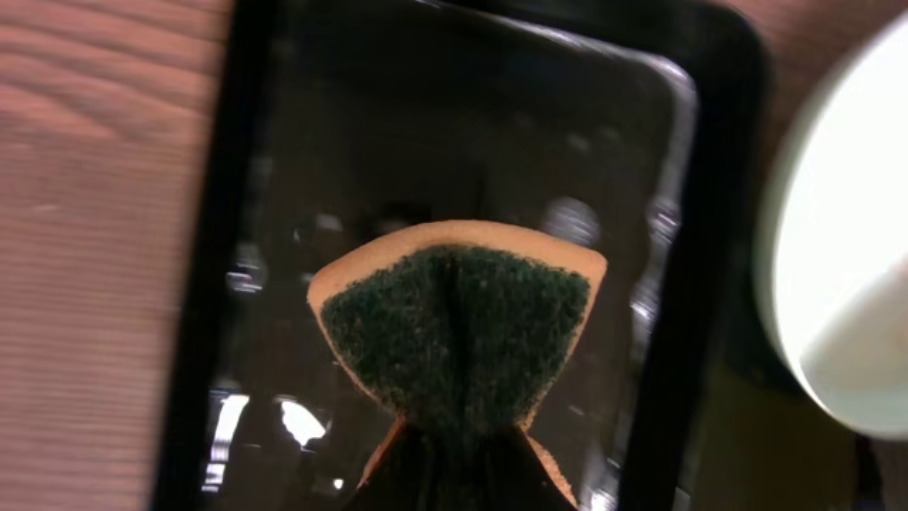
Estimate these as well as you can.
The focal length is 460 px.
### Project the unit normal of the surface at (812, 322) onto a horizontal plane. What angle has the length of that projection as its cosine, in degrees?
77

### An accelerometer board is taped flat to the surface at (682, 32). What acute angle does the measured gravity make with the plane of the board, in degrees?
8

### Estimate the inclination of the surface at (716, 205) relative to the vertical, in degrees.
6

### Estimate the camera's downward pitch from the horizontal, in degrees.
82

